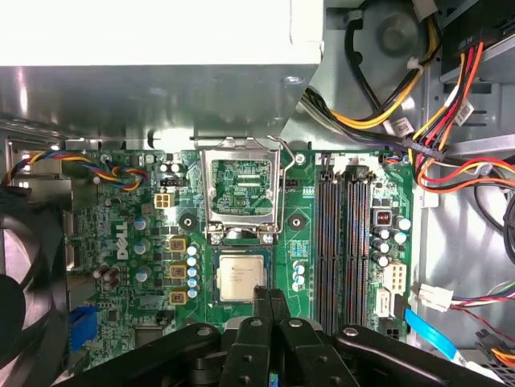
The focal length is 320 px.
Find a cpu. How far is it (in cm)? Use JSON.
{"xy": [241, 279], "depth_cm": 21.9}
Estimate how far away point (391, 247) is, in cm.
22.2
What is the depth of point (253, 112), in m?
0.135
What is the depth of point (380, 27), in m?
0.224
